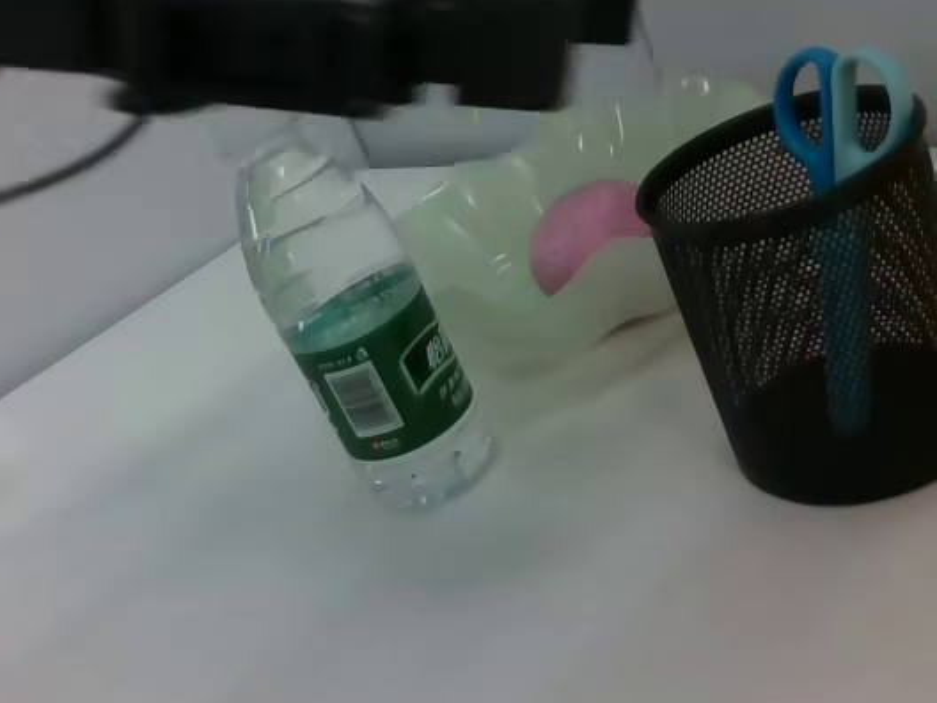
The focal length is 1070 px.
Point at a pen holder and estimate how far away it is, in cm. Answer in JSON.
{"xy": [808, 318], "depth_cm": 30.9}
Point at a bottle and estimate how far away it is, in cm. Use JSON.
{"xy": [366, 363], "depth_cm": 40.6}
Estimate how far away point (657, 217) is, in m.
0.319
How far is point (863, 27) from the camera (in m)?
0.516
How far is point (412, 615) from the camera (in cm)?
38.4
